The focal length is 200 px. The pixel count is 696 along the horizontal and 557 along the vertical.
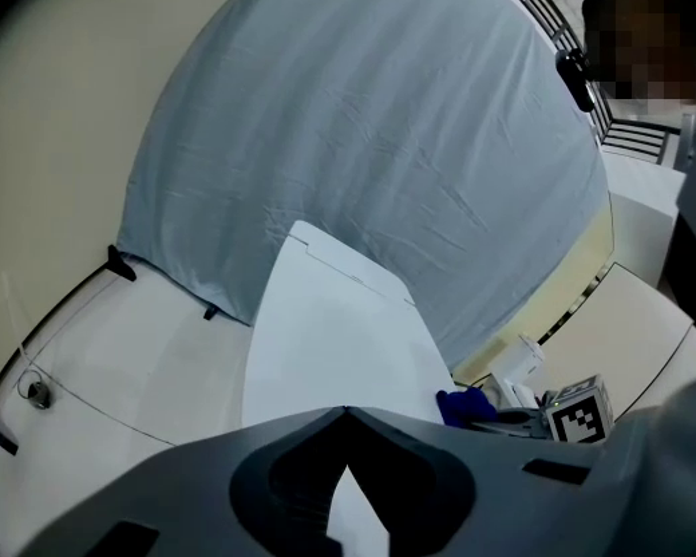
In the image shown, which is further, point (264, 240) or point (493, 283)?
point (493, 283)

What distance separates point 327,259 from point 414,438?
409 millimetres

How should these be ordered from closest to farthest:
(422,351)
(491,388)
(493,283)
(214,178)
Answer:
(422,351) → (214,178) → (493,283) → (491,388)

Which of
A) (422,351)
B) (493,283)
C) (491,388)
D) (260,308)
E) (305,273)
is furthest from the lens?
(491,388)

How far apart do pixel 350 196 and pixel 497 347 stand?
4.717ft

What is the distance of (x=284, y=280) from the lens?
29.2 cm

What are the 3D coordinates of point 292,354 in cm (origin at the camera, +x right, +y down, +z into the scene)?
(-5.8, 7.8, 19.7)

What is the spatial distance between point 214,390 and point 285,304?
518 millimetres

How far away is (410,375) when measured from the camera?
29.5 centimetres

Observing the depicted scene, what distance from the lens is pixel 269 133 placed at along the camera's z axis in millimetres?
539

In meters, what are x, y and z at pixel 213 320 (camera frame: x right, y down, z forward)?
(-0.525, 0.155, 0.695)

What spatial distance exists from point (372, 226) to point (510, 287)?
32.98 inches

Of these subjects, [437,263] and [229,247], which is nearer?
[229,247]

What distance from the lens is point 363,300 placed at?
39.8 cm

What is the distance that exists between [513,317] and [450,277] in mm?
765

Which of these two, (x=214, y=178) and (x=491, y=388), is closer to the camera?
(x=214, y=178)

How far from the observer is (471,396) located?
0.826ft

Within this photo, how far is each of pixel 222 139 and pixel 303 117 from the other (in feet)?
0.866

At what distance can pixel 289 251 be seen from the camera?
377mm

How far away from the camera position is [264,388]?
0.487 feet

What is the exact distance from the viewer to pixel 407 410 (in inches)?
8.99

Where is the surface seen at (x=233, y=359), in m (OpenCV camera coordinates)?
(-0.409, 0.280, 0.628)

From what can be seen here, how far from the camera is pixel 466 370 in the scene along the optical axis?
4.242ft
